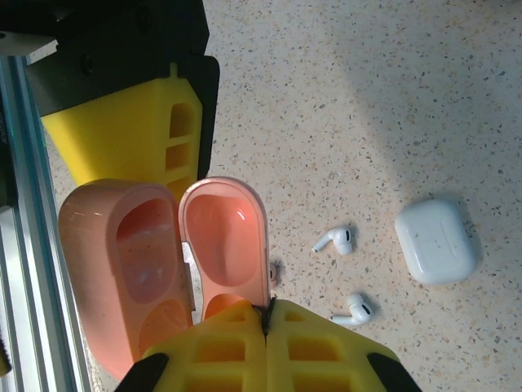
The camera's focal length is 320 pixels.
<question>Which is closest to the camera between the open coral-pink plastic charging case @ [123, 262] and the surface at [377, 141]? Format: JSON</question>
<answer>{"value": "open coral-pink plastic charging case @ [123, 262]"}</answer>
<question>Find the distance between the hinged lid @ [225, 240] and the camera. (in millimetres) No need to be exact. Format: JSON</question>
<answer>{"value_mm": 84}</answer>
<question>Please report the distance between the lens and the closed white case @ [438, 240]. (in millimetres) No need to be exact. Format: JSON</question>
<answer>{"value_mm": 225}</answer>
